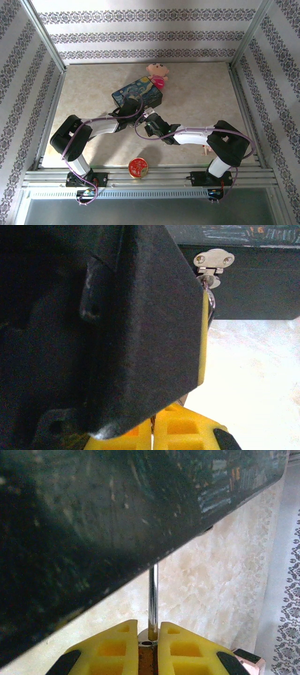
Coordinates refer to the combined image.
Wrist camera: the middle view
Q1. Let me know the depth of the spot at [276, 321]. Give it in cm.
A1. 18.1 cm

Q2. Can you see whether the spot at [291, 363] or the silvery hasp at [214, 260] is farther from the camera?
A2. the spot at [291, 363]

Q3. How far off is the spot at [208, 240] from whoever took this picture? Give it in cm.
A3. 9.7 cm

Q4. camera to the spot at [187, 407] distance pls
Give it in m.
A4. 0.146 m

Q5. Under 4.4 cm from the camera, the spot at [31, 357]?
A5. yes

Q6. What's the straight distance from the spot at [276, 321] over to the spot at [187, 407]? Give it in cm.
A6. 12.5 cm

